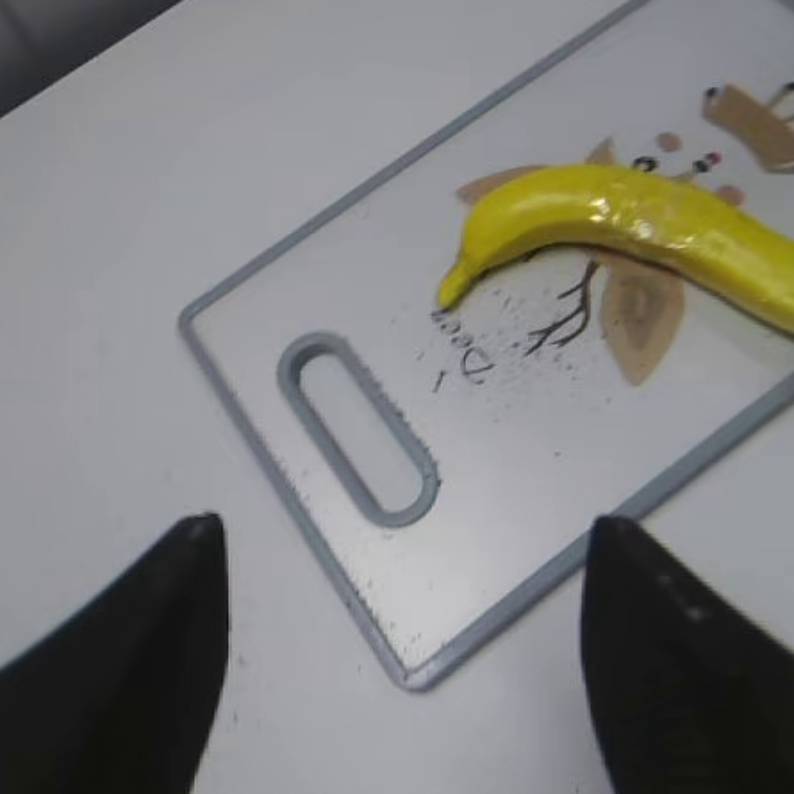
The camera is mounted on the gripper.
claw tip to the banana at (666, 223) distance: 31.0 centimetres
